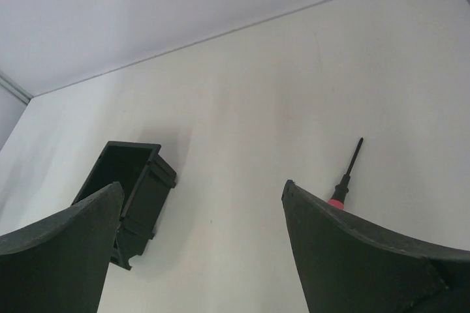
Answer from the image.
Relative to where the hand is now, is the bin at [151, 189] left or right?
left
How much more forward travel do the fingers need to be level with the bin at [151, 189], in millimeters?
143
